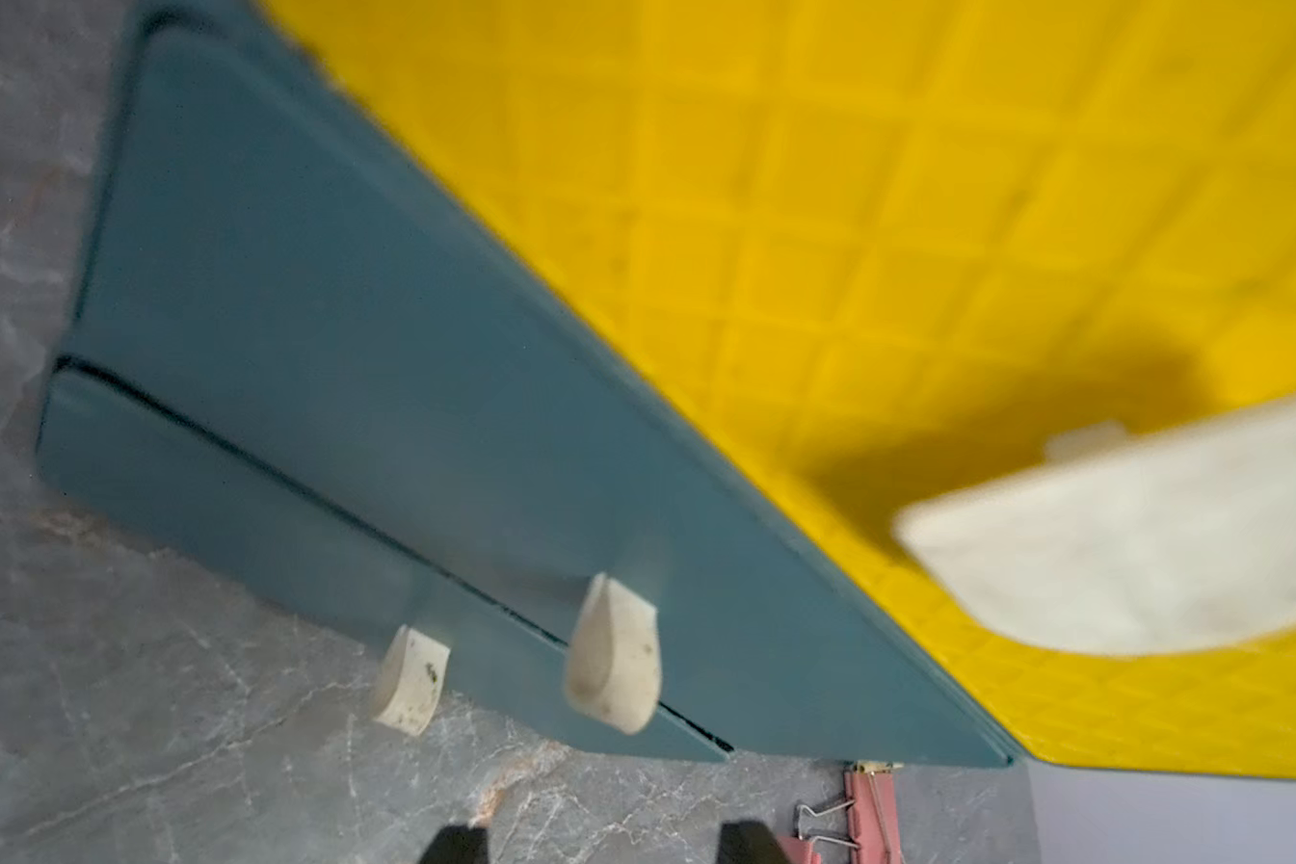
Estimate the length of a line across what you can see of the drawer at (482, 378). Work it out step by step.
Actual size ≈ 11.1 cm
Edges: (109, 159), (882, 613)
Apparent size = √((882 - 109)² + (613 - 159)²) = 896 px
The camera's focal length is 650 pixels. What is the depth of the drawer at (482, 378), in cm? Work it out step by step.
Depth = focal length × actual size / apparent size = 650 × 11.1 / 896 = 8.1 cm
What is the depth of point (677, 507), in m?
0.090
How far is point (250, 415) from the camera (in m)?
0.100
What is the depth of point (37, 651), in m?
0.148
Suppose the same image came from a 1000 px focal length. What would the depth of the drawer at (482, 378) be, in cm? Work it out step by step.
Depth = focal length × actual size / apparent size = 1000 × 11.1 / 896 = 12.4 cm
